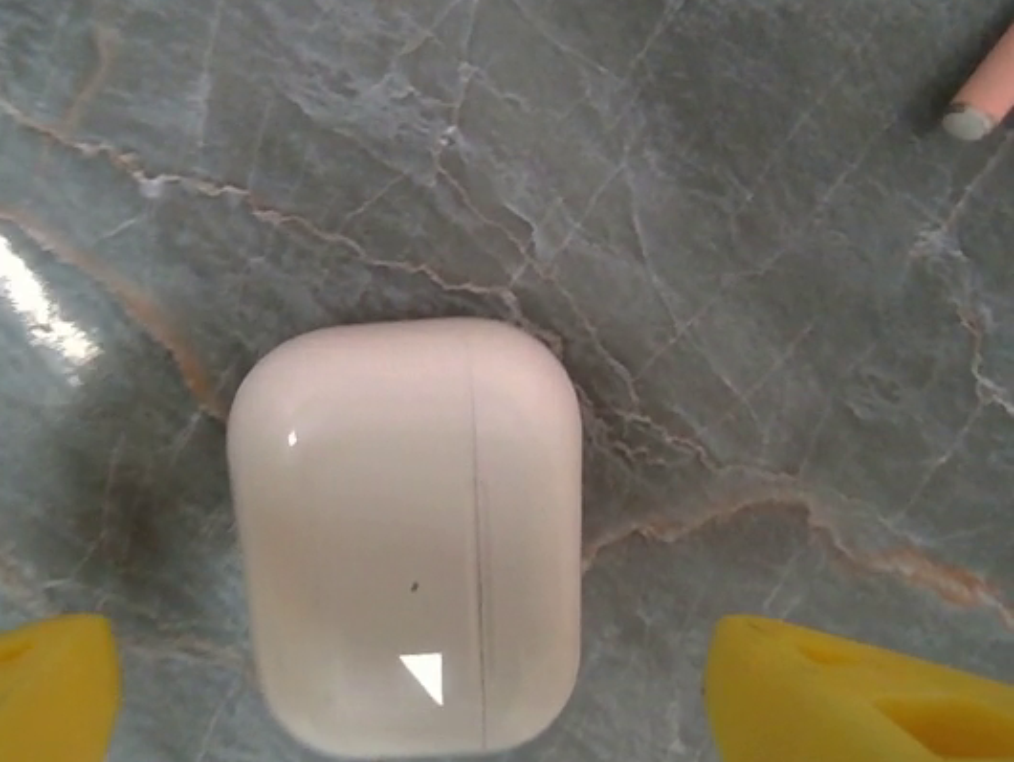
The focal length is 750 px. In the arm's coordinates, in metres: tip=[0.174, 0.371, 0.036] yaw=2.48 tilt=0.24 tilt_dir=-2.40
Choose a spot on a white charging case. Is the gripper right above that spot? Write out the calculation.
White charging case: at (404, 454)
Spot straight below the gripper: (411, 639)
Gap right in the picture ≈ -0.001 m
Gap up in the picture ≈ 0.024 m
Picture right, in the arm's axes = (cos(yaw), sin(yaw)) = (cos(2.48), sin(2.48)) = (-0.789, 0.614)
Picture up, in the arm's axes = (-sin(yaw), cos(yaw)) = (-0.614, -0.789)
Move = gap right × picture right + gap up × picture up = -0.001 × (-0.789, 0.614) + 0.024 × (-0.614, -0.789) = (-0.014, -0.020) m
Goal = tip + move = (0.174, 0.371) + (-0.014, -0.020) = (0.160, 0.351) m
Distance to move = √((-0.014)² + (-0.020)²) = 0.024 m
Lined up (within 0.02 m)? 0.024 ≥ 0.02, so no
